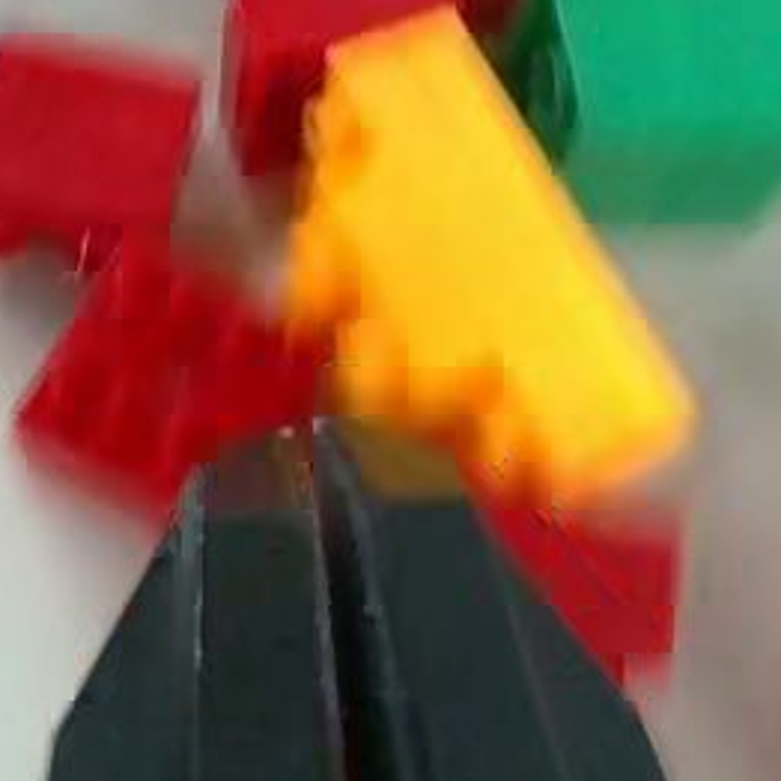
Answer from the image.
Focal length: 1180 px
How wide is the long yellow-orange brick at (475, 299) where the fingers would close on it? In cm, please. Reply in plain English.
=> About 3.0 centimetres across.
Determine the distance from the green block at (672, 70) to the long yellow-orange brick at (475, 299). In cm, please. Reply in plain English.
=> Best guess: 4.5 centimetres.
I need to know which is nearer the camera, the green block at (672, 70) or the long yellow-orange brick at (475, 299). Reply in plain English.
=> Looks like the long yellow-orange brick.
